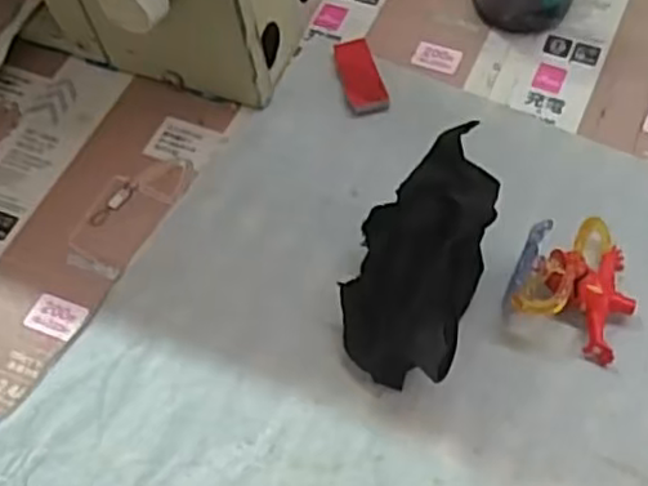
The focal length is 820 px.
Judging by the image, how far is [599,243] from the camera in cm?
33.3

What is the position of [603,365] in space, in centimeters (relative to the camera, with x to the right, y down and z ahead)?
(11.0, 4.8, 31.0)

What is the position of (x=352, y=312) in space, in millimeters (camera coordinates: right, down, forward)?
(12, 27, 319)

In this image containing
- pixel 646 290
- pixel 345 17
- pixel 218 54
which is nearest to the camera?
pixel 646 290

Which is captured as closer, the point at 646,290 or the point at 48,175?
the point at 646,290

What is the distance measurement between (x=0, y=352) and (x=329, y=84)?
18.7cm

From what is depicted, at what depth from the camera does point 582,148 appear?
1.203 ft

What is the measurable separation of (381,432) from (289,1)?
21.0 cm

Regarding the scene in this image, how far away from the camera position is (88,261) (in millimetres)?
366

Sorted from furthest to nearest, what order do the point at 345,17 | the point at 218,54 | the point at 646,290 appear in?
the point at 345,17 → the point at 218,54 → the point at 646,290

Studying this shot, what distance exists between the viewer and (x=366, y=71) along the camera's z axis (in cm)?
39.8

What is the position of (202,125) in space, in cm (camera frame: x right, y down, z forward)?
(-5.6, -5.6, 40.1)

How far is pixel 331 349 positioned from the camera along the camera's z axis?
1.078 feet

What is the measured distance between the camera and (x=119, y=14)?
1.142ft

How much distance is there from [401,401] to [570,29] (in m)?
0.216

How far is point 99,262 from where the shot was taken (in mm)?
365

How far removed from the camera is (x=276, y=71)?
40.1cm

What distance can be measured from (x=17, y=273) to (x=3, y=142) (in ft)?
0.242

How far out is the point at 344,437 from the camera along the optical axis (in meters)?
0.310

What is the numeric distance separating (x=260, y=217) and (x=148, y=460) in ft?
0.372

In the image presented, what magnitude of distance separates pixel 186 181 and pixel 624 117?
206 millimetres
